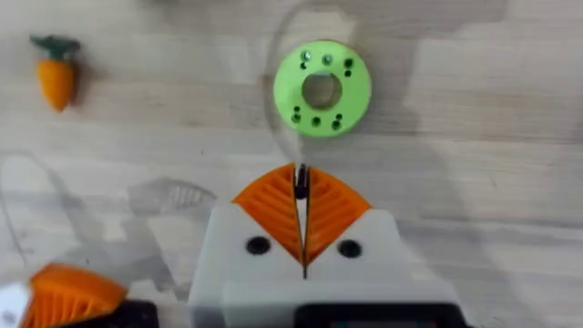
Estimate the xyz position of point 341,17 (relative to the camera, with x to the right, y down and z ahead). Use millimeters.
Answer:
(41, -128, 301)

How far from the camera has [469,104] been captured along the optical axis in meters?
0.31

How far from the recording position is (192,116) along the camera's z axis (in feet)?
1.14

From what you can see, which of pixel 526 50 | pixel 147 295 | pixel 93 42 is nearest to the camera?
pixel 526 50

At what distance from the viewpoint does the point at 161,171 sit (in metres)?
0.37

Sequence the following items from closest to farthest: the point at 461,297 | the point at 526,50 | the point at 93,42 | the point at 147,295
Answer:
the point at 526,50, the point at 93,42, the point at 461,297, the point at 147,295

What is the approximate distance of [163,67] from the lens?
334mm

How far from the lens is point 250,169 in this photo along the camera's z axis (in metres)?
0.36

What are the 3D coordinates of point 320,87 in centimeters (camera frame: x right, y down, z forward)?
(2.4, -7.0, 32.2)

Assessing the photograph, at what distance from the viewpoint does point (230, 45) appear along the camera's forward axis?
31.9cm

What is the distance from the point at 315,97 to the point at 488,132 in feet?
0.56

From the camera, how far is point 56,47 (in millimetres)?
317

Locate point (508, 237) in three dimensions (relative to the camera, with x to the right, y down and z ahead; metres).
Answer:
(0.227, 0.083, 0.355)

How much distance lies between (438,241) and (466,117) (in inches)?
5.45

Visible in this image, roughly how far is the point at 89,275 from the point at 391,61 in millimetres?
298

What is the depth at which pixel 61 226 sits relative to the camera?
41.0cm

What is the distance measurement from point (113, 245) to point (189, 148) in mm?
172

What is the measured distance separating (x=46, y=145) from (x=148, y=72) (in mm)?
156

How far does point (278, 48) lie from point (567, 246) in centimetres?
36.3

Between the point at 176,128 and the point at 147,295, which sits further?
the point at 147,295

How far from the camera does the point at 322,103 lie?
1.074 feet

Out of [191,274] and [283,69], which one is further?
[191,274]
